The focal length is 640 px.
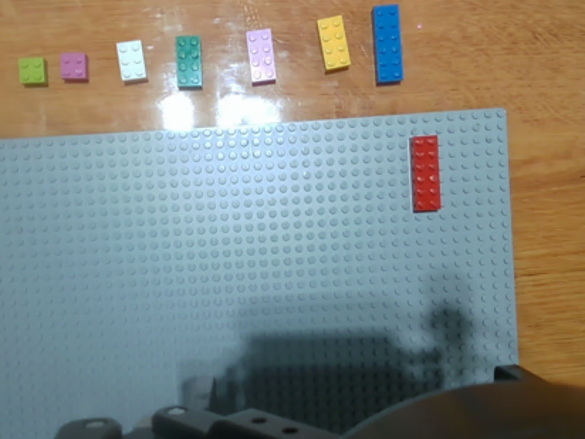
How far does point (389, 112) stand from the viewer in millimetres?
432

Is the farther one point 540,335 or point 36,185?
point 540,335

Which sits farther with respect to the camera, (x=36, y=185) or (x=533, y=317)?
(x=533, y=317)

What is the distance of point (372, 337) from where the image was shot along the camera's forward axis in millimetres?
430

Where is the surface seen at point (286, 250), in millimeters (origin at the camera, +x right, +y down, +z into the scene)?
(-4, 21, 425)

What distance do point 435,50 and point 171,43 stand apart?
0.570ft

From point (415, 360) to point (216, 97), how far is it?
0.218 meters

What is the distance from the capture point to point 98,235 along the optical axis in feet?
1.364

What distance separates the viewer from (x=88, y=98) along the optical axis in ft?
1.368

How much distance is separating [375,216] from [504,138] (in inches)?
3.86

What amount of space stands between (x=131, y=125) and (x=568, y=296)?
1.020 ft

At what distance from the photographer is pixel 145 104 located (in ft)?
1.378

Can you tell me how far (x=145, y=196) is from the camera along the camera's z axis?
418 mm

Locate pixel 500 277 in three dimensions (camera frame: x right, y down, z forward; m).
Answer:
(0.137, 0.039, 0.438)

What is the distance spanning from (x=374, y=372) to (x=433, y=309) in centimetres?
5.8

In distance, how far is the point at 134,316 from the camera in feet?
1.369

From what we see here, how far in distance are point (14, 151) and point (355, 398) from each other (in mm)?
278

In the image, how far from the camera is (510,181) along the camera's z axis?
1.440 ft

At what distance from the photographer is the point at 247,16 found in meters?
0.424

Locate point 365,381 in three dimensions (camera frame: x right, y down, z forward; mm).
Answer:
(48, 107, 429)
